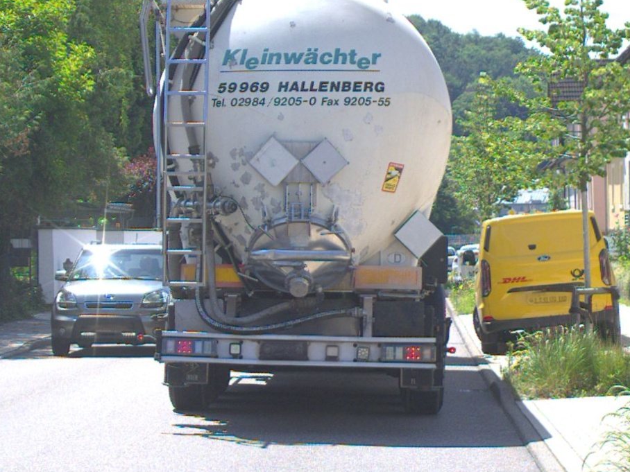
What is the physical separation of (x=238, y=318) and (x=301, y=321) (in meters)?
0.55

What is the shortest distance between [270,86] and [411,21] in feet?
4.30

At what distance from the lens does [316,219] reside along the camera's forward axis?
19.0m

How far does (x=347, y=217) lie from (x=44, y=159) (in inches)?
887

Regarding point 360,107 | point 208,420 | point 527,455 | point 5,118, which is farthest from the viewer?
point 5,118

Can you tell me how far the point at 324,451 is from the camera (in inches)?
710

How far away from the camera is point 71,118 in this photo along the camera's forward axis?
42.5 metres

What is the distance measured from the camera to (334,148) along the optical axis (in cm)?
1897

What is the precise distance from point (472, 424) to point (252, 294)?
2.48 meters

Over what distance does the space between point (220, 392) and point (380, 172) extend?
10.6 ft

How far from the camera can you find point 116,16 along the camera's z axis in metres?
51.5

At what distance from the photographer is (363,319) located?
19182 millimetres

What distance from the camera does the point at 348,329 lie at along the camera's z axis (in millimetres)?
19592

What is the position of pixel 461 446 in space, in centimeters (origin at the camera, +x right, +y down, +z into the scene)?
(114, 163, 1853)

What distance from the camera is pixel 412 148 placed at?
19.3 m

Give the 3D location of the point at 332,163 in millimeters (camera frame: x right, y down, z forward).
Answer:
(143, -577, 19233)

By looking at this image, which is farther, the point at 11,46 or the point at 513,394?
the point at 11,46

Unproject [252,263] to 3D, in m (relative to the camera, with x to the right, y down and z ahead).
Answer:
(-0.52, 0.23, 19.69)

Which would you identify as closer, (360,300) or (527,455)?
(527,455)

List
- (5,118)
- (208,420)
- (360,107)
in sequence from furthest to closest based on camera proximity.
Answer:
1. (5,118)
2. (208,420)
3. (360,107)

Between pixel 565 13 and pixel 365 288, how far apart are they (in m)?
6.52

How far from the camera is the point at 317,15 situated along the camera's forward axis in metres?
19.3
